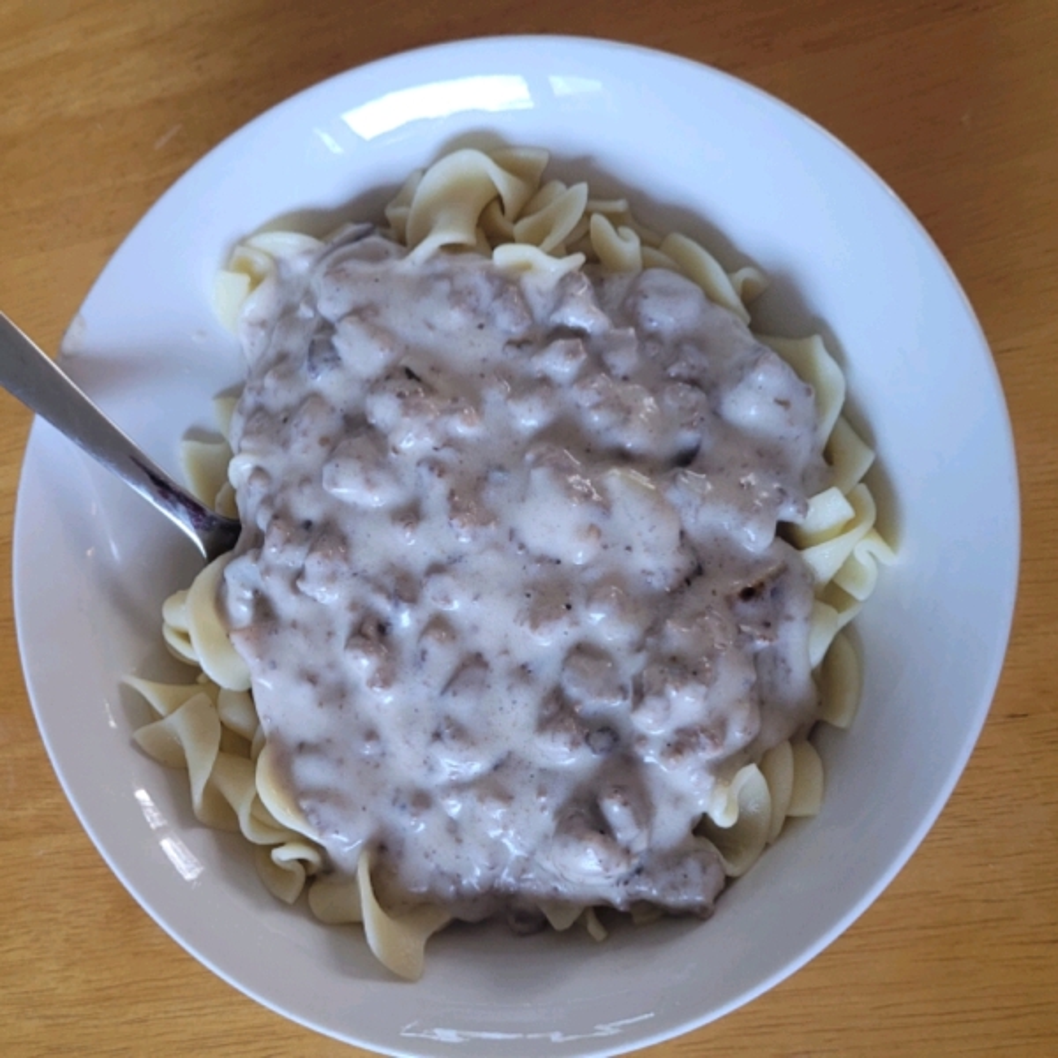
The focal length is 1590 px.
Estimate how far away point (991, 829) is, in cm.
37.3
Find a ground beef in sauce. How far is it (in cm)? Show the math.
Location: (517, 570)
Edges: (448, 258), (591, 903)
Size in pixels = √((591 − 448)² + (903 − 258)²) = 661 px
Real size ≈ 14.5 cm
Distance from the camera = focal length × real size ÷ size in pixels = 1590 × 14.5 ÷ 661 = 34.9 cm
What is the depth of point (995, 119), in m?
0.38
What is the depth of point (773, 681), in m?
0.35
